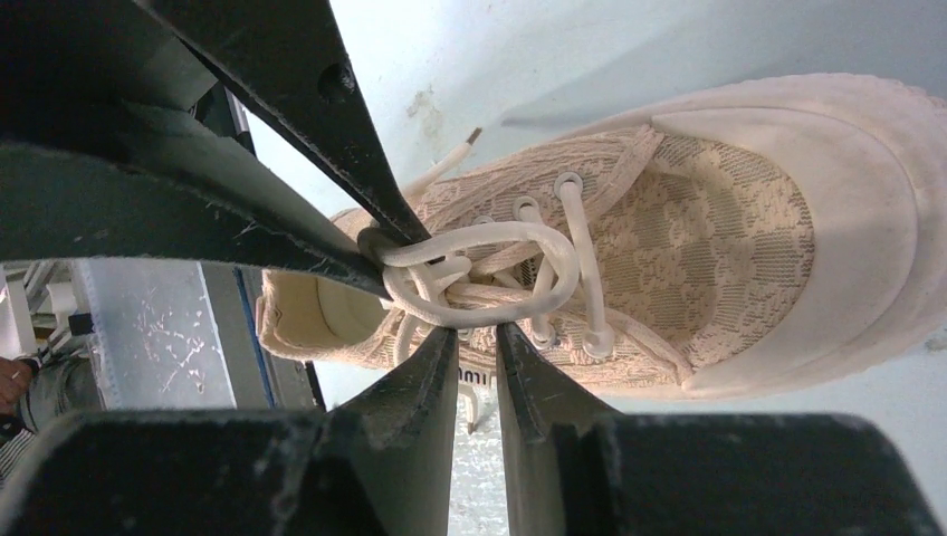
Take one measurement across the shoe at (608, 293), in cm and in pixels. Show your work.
Real size ≈ 8.6 cm
Edges: (595, 124), (616, 393)
Size in the image = √((616 - 595)² + (393 - 124)²) = 270 px
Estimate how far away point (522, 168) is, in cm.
15.7
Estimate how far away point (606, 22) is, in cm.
18.5
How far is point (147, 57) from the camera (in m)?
0.087
